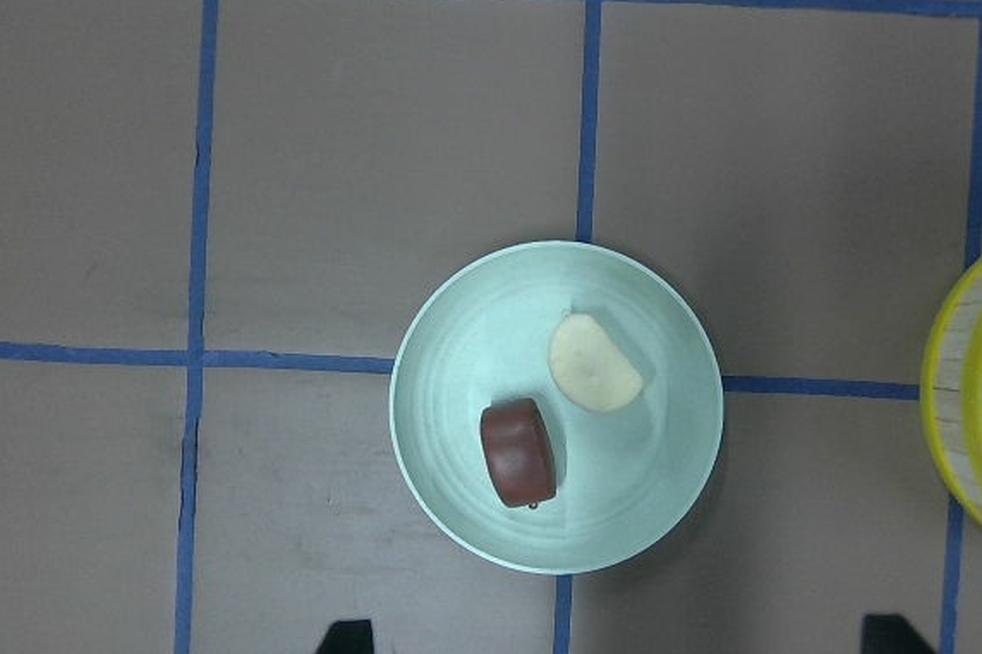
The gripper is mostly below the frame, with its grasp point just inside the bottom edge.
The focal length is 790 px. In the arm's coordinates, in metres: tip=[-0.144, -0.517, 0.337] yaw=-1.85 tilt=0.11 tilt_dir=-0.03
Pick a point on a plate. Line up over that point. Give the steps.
Plate: pixel (478, 349)
Where the gripper would land: (585, 440)
Gap right in the image ≈ -0.067 m
Gap up in the image ≈ 0.059 m
Image right, in the arm's axes = (cos(yaw), sin(yaw)) = (cos(-1.85), sin(-1.85)) = (-0.276, -0.961)
Image up, in the arm's axes = (-sin(yaw), cos(yaw)) = (0.961, -0.276)
Move = gap right × image right + gap up × image up = -0.067 × (-0.276, -0.961) + 0.059 × (0.961, -0.276) = (0.075, 0.048) m
Target = tip + move = (-0.144, -0.517) + (0.075, 0.048) = (-0.069, -0.469) m
Distance to move = √(0.075² + 0.048²) = 0.089 m
Already lined up (within 0.02 m)? 0.089 ≥ 0.02, so no
